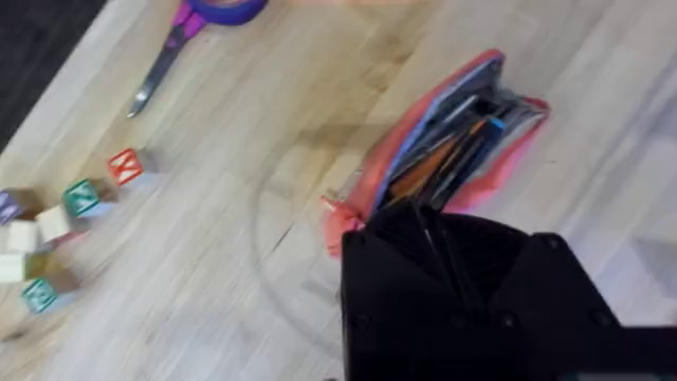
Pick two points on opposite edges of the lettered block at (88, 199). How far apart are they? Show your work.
Actual size ≈ 3.9 cm
Edges: (79, 181), (96, 215)
Size in the image = sqrt((96 - 79)^2 + (215 - 181)^2) = 38 px
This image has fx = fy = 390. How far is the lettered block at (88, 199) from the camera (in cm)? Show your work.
Distance from the camera = focal length * actual size / size in the image = 390 * 3.9 / 38 = 40.0 cm
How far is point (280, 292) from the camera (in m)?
0.40
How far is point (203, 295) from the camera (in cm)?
40.6
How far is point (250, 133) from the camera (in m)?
0.41
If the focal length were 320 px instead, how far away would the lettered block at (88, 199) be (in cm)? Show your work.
Distance from the camera = focal length * actual size / size in the image = 320 * 3.9 / 38 = 32.8 cm
